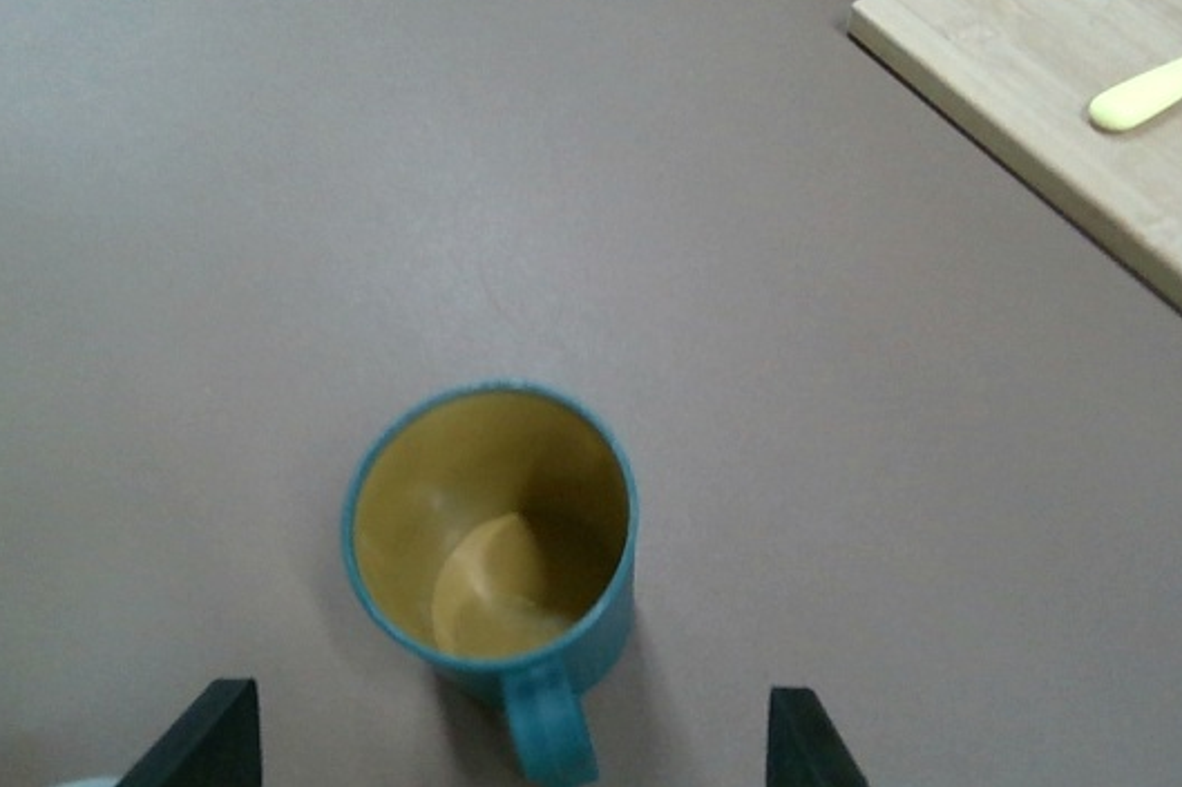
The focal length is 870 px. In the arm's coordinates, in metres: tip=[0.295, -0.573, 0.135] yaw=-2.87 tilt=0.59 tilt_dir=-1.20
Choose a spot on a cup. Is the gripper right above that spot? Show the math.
Cup: pixel (490, 508)
Where the gripper would land: (549, 769)
Offset right in the picture ≈ -0.029 m
Offset up in the picture ≈ 0.098 m
Picture right, in the arm's axes = (cos(yaw), sin(yaw)) = (cos(-2.87), sin(-2.87)) = (-0.963, -0.268)
Picture up, in the arm's axes = (-sin(yaw), cos(yaw)) = (0.268, -0.963)
Move = offset right × picture right + offset up × picture up = -0.029 × (-0.963, -0.268) + 0.098 × (0.268, -0.963) = (0.054, -0.087) m
Target = tip + move = (0.295, -0.573) + (0.054, -0.087) = (0.349, -0.660) m
Length of the move = √(0.054² + (-0.087)²) = 0.102 m
Lined up (within 0.02 m)? 0.102 ≥ 0.02, so no
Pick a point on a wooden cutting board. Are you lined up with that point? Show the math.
Wooden cutting board: pixel (1006, 32)
Where the gripper would land: (549, 769)
Offset right in the picture ≈ 0.218 m
Offset up in the picture ≈ 0.335 m
Picture right, in the arm's axes = (cos(yaw), sin(yaw)) = (cos(-2.87), sin(-2.87)) = (-0.963, -0.268)
Picture up, in the arm's axes = (-sin(yaw), cos(yaw)) = (0.268, -0.963)
Move = offset right × picture right + offset up × picture up = 0.218 × (-0.963, -0.268) + 0.335 × (0.268, -0.963) = (-0.120, -0.381) m
Target = tip + move = (0.295, -0.573) + (-0.120, -0.381) = (0.175, -0.954) m
Length of the move = √((-0.120)² + (-0.381)²) = 0.399 m
Lined up (within 0.02 m)? 0.399 ≥ 0.02, so no
